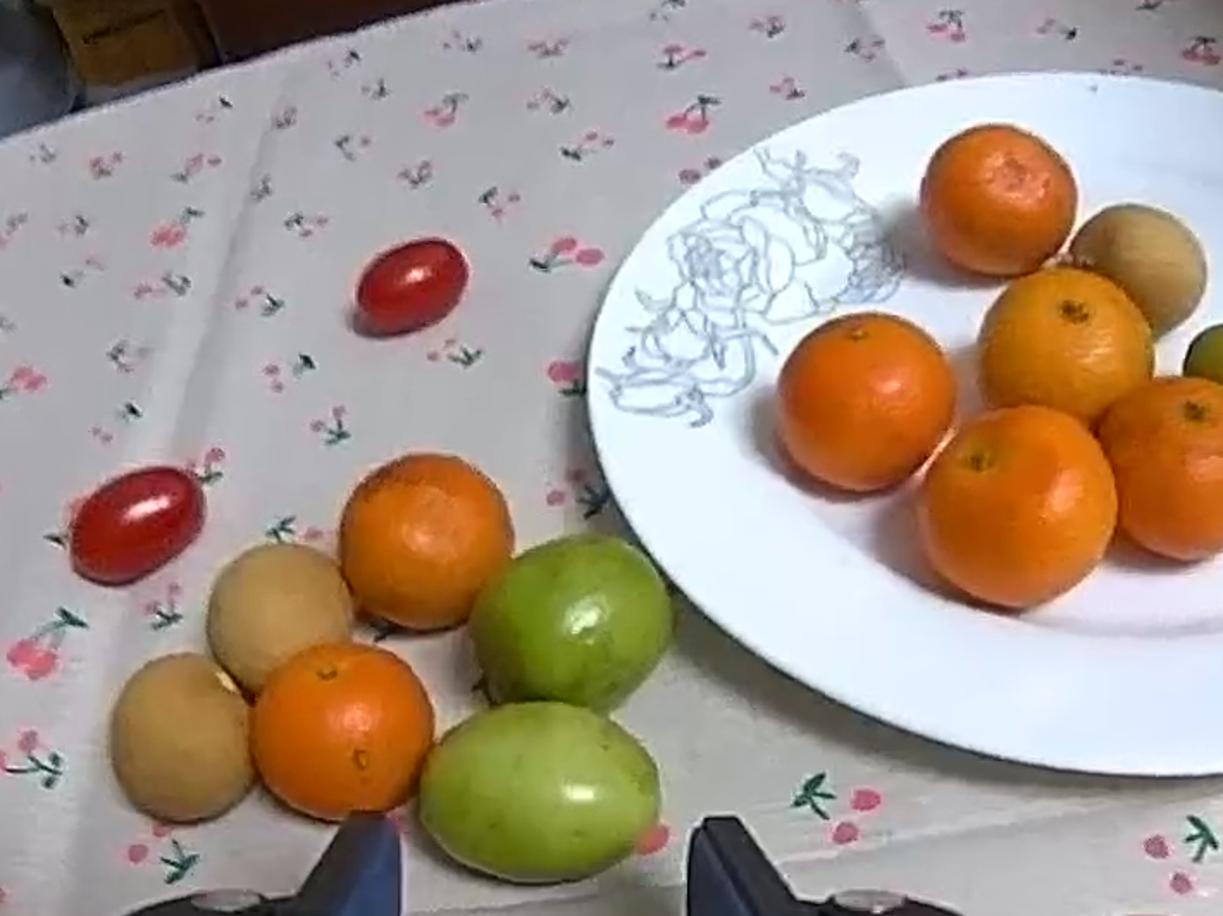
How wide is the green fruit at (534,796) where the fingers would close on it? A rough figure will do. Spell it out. four centimetres
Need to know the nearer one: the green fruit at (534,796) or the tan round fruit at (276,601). the green fruit
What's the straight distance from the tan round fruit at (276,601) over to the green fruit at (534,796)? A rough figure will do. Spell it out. seven centimetres
